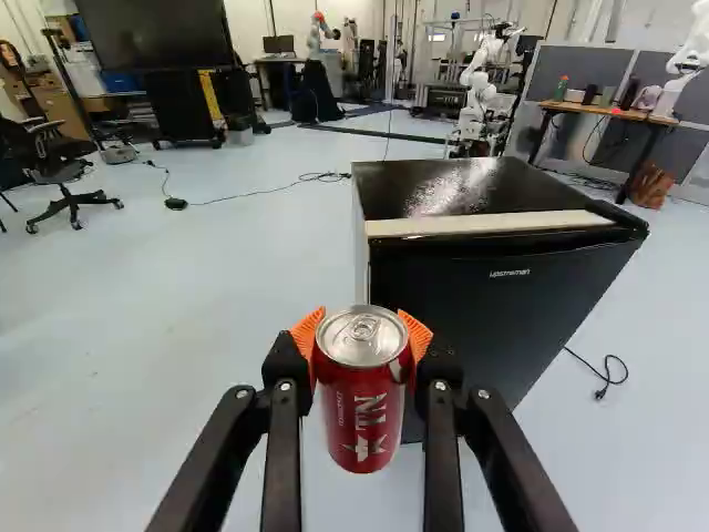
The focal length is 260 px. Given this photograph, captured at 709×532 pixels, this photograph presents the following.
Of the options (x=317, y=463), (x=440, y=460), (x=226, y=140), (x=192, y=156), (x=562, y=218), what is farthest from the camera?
(x=226, y=140)

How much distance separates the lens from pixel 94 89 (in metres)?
3.551

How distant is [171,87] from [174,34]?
0.619 meters

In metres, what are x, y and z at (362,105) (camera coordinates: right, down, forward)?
(-0.069, -4.398, 6.745)

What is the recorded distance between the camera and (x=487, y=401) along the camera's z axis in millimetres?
119

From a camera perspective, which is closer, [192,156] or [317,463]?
[317,463]

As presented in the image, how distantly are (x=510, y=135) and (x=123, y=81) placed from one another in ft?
17.457

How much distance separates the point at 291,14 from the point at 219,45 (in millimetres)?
4317

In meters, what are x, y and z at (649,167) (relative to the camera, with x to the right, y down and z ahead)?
(2.648, -1.031, 2.395)

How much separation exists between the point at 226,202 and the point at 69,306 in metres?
1.335

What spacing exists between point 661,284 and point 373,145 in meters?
3.475

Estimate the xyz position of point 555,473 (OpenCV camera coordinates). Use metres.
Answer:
(0.625, 0.643, 0.857)

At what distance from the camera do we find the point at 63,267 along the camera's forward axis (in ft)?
5.177

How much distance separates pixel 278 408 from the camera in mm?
117

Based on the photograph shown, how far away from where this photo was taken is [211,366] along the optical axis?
42.34 inches

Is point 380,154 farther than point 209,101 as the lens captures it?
No

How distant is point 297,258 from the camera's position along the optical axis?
168.3cm

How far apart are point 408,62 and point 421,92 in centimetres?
280.9

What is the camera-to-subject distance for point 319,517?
28.41 inches

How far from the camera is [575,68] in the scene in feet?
8.434

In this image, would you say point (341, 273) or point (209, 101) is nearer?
point (341, 273)

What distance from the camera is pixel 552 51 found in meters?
2.618

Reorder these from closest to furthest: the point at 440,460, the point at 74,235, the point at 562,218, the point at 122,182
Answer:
the point at 440,460
the point at 562,218
the point at 74,235
the point at 122,182
